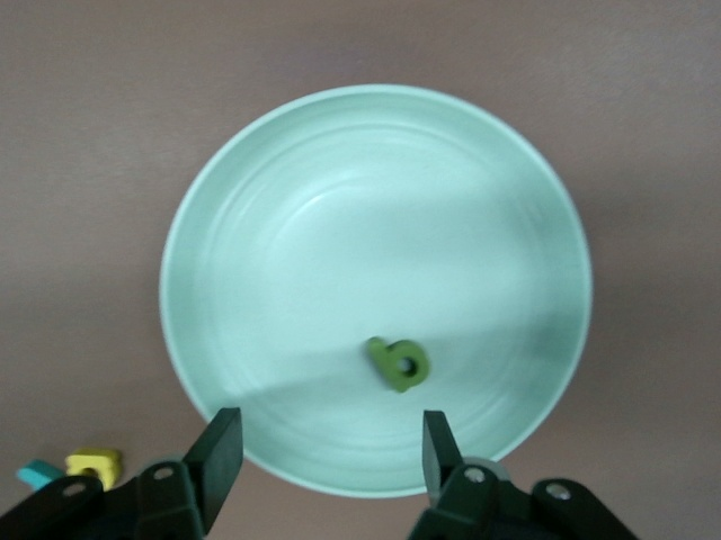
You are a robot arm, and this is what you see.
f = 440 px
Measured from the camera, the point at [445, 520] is 9.0 centimetres away.
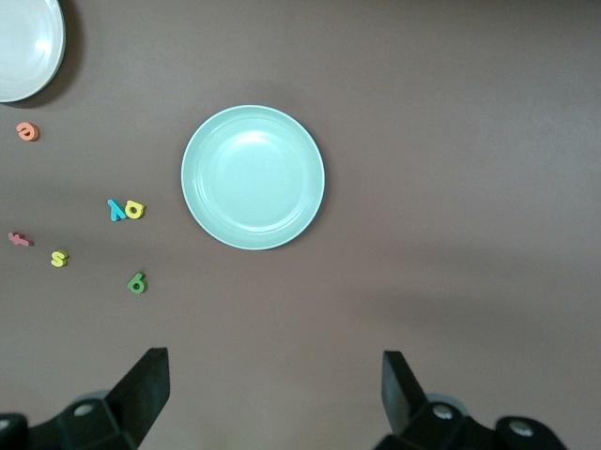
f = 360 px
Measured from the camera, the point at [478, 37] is 46.6 centimetres away.
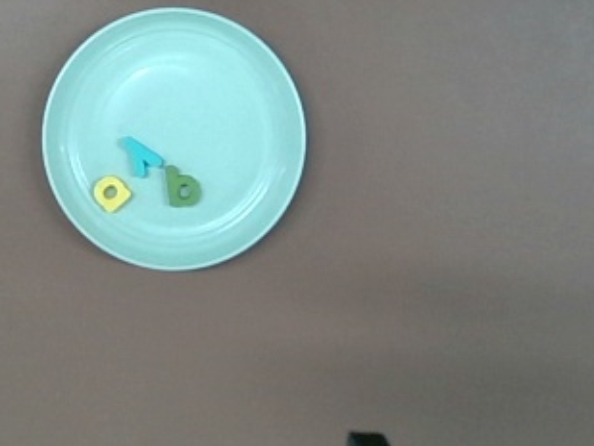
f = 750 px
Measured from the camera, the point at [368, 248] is 61.1 centimetres away.
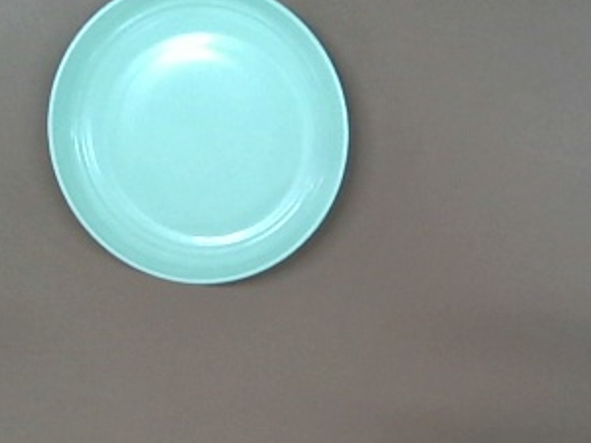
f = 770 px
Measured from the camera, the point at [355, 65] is 52.3 centimetres away.
